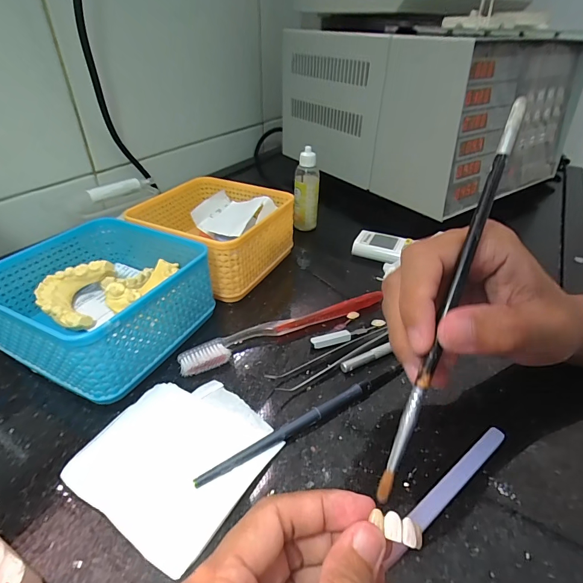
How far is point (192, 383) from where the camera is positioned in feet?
0.86

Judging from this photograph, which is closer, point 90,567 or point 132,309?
point 90,567

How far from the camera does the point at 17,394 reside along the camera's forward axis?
0.826ft

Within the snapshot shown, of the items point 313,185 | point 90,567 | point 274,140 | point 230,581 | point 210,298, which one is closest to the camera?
point 230,581

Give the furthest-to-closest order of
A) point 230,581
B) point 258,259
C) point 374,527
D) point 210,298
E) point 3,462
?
point 258,259
point 210,298
point 3,462
point 374,527
point 230,581

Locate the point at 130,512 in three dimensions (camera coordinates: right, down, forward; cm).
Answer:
(-8.4, 11.6, 19.0)

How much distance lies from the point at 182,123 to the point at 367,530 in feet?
3.79

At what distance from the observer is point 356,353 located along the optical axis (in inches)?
11.13

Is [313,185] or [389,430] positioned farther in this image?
[313,185]

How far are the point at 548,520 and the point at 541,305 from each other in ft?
0.39

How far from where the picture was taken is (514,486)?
207mm

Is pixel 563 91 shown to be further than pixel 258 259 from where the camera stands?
Yes

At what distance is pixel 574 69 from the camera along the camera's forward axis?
1.797ft

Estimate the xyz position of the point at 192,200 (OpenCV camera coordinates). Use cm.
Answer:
(-11.6, -10.6, 42.7)

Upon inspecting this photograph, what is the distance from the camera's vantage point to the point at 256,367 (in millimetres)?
277

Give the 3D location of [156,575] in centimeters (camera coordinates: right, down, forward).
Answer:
(-6.3, 13.3, 17.1)

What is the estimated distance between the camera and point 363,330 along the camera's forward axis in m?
0.31

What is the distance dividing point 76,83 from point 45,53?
2.65 inches

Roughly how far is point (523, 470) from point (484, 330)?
124 mm

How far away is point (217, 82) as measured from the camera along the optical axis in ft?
2.90

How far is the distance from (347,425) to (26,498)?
186mm

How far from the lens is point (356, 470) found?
0.21 metres

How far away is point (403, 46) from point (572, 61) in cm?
29.5
